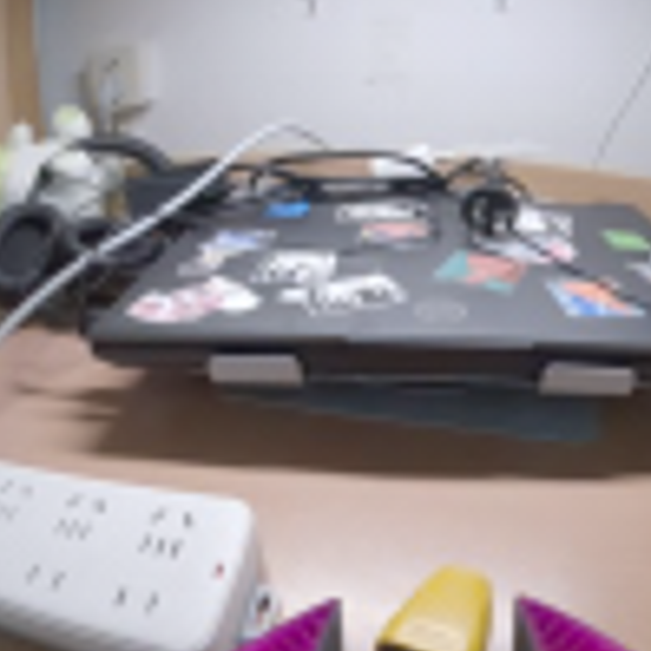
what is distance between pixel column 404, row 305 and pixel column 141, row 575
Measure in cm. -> approx. 17.3 cm
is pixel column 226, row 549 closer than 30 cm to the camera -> yes
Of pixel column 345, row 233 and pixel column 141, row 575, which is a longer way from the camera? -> pixel column 345, row 233
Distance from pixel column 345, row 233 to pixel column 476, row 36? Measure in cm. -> approx. 37.7 cm
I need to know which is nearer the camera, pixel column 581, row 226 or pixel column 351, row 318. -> pixel column 351, row 318
